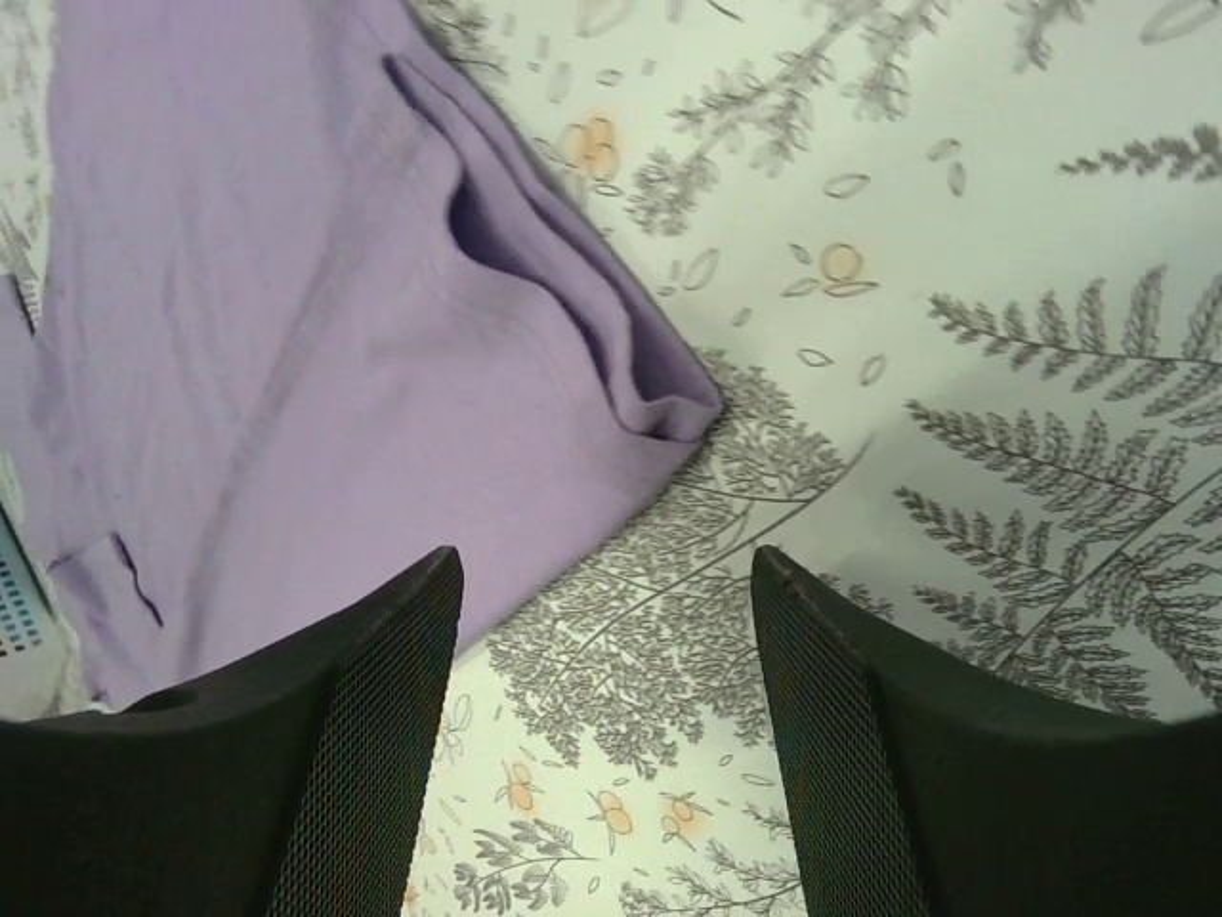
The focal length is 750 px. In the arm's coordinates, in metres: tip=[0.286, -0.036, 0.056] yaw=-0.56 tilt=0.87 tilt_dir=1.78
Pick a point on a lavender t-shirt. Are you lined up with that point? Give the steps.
Lavender t-shirt: pixel (337, 348)
Going straight down, the gripper lands at: (713, 510)
Gap right in the image ≈ -0.153 m
Gap up in the image ≈ 0.026 m
Image right, in the arm's axes = (cos(yaw), sin(yaw)) = (cos(-0.56), sin(-0.56)) = (0.847, -0.531)
Image up, in the arm's axes = (-sin(yaw), cos(yaw)) = (0.531, 0.847)
Move = gap right · image right + gap up · image up = -0.153 · (0.847, -0.531) + 0.026 · (0.531, 0.847) = (-0.116, 0.103) m
New position = tip + move = (0.286, -0.036) + (-0.116, 0.103) = (0.170, 0.067) m
Distance to move = √((-0.116)² + 0.103²) = 0.155 m
Lined up (within 0.02 m)? 0.155 ≥ 0.02, so no
